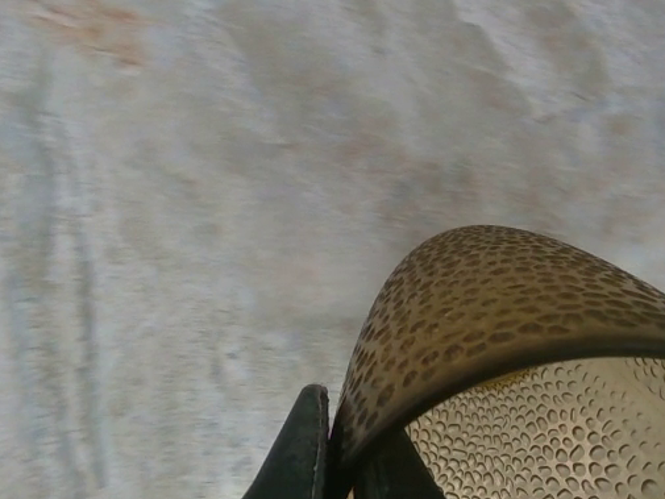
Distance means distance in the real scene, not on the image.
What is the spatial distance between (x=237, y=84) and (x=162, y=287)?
0.234 feet

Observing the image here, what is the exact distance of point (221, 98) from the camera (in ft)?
0.534

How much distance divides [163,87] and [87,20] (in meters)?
0.036

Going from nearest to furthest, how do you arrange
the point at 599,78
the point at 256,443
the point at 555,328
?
the point at 555,328 < the point at 599,78 < the point at 256,443

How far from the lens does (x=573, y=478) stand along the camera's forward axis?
106 mm

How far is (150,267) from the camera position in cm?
17.3

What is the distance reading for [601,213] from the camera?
14.7 cm

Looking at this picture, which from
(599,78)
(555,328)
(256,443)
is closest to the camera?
(555,328)

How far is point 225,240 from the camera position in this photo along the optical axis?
0.168 meters

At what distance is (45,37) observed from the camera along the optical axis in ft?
0.563

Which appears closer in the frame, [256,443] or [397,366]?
[397,366]

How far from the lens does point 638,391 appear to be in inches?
3.98

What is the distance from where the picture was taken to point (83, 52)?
17.0cm

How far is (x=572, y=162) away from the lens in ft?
0.482

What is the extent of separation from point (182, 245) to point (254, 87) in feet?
0.186

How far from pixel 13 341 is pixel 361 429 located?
16.6 centimetres

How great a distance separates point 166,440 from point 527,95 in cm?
16.1

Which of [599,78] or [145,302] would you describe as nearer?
[599,78]

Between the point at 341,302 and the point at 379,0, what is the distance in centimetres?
9.3

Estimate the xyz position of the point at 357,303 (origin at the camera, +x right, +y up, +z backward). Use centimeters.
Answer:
(0.8, -1.7, -16.2)

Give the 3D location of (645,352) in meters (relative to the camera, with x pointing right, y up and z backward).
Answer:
(0.037, -0.012, -0.061)

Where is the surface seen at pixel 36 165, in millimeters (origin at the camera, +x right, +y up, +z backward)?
(-103, 29, -177)

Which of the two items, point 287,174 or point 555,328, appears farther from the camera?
point 287,174
